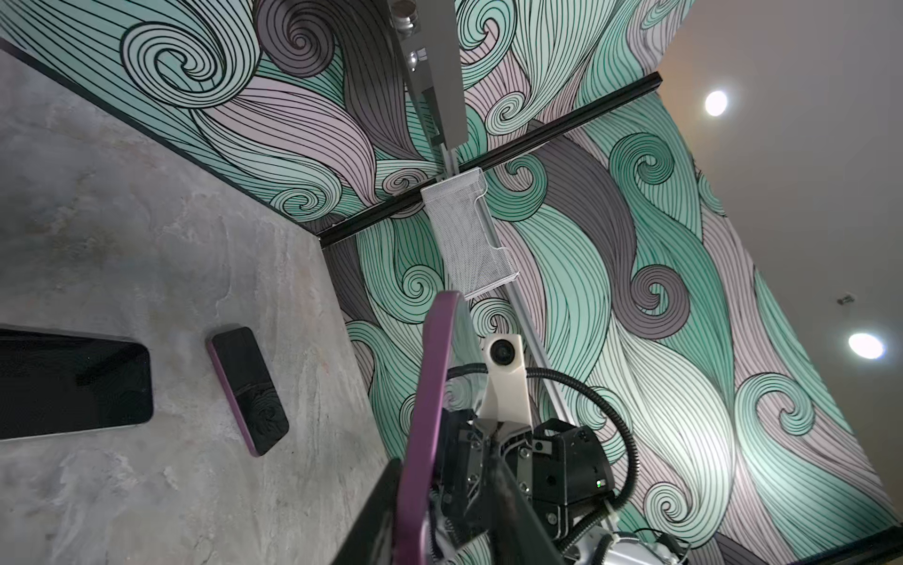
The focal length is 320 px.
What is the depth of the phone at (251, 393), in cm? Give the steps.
Real span ~ 14.6 cm
Opposite edges: (225, 331), (273, 445)
Apparent span = sqrt((273 - 225)**2 + (445 - 331)**2) = 124 px
Depth = focal length * real span / apparent span = 320 * 14.6 / 124 = 37.7 cm
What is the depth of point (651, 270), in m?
0.752
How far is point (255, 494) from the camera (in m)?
0.357
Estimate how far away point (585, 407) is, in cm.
73.9
